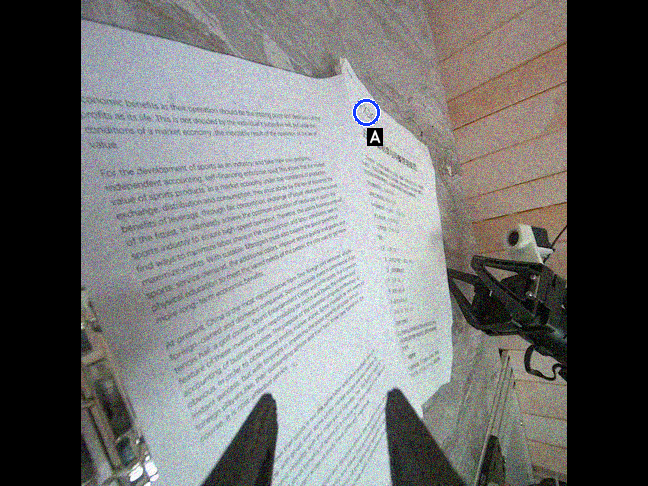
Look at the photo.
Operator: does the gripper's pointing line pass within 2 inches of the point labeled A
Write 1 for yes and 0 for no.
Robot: 0
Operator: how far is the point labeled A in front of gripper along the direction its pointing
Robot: 9.7 inches in the pointing direction.
